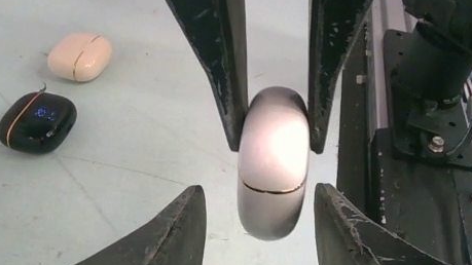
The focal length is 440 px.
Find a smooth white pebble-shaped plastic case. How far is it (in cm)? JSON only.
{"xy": [274, 145], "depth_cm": 13.4}
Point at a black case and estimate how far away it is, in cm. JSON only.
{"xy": [34, 127], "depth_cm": 30.9}
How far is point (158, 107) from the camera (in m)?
0.371
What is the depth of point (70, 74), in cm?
36.6
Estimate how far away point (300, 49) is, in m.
0.467
